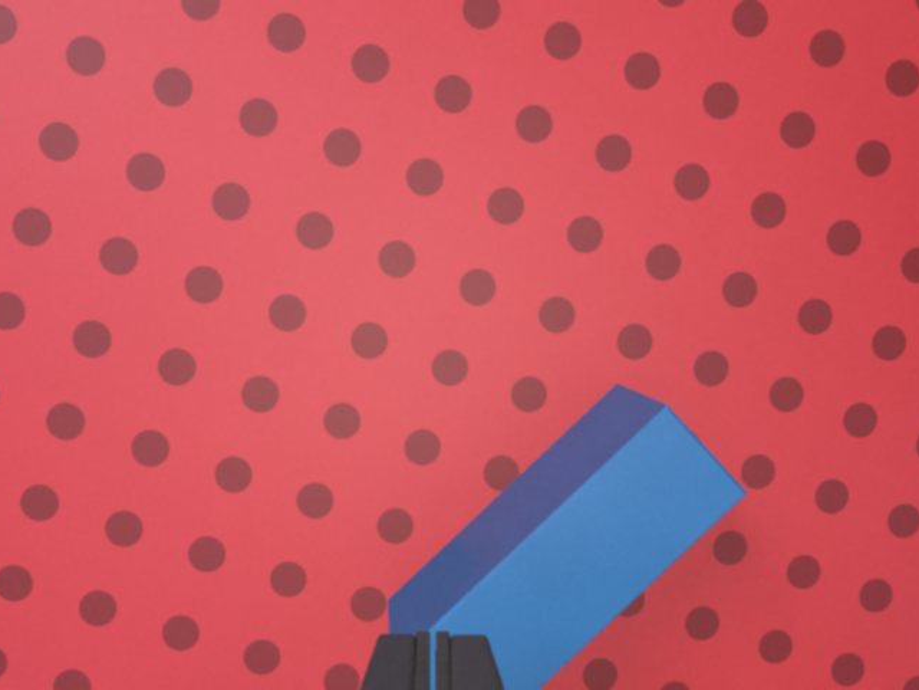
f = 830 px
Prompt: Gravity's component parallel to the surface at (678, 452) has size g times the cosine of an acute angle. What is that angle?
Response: 90 deg

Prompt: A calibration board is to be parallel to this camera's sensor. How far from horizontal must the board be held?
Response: 7 deg

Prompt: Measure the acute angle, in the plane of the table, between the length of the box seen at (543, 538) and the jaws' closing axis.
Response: 44 deg

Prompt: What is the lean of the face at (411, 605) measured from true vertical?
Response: 0 deg

